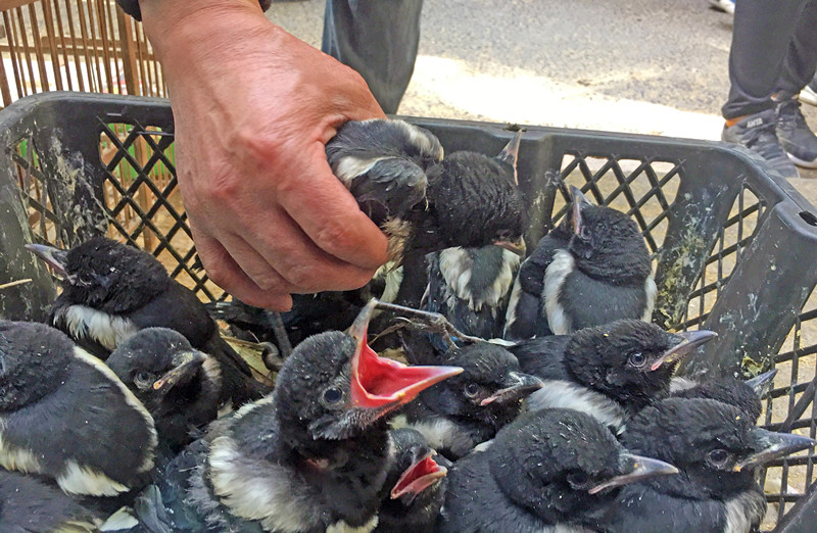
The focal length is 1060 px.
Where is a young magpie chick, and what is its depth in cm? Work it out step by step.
Location: (134, 306)
Opposite edges: (26, 245), (265, 390)
Apparent size = √((265 − 26)² + (390 − 245)²) = 280 px
Real size ≈ 14.8 cm
Depth = focal length × real size / apparent size = 1060 × 14.8 / 280 = 56.0 cm
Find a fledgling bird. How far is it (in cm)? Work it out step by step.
Location: (298, 445)
Opposite edges: (170, 528), (461, 369)
Apparent size = √((461 − 170)² + (528 − 369)²) = 332 px
Real size ≈ 14.2 cm
Depth = focal length × real size / apparent size = 1060 × 14.2 / 332 = 45.3 cm
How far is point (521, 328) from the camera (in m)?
0.63
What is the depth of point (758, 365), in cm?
54.9
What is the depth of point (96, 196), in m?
0.60
